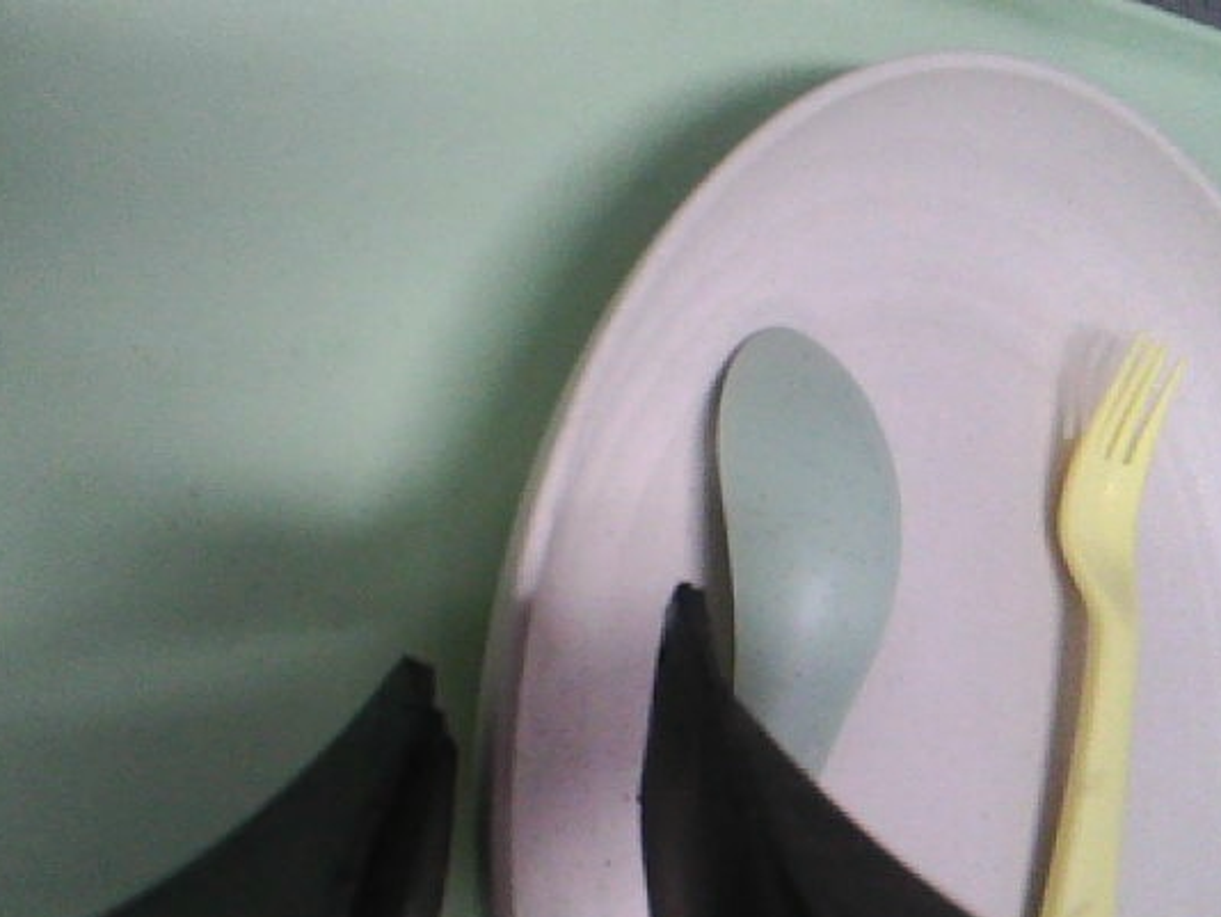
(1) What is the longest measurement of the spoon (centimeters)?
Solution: 6.6 centimetres end to end.
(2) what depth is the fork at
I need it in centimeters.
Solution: The depth is 23.2 centimetres.
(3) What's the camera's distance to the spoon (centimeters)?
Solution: It's 16.8 centimetres away.
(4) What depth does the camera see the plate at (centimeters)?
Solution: It's 20.4 centimetres away.
